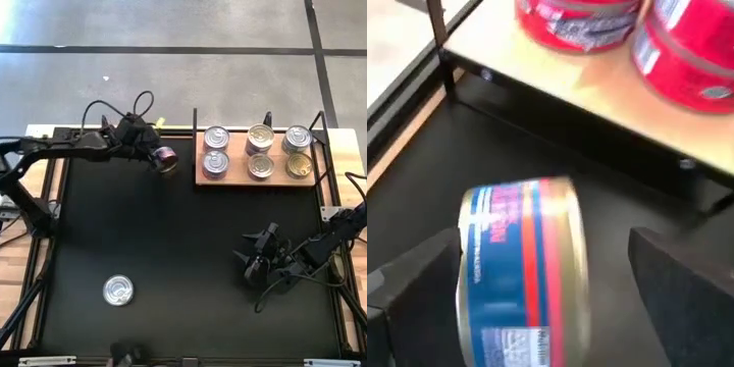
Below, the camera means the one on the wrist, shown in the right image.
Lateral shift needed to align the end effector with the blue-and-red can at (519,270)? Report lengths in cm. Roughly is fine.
left: 1
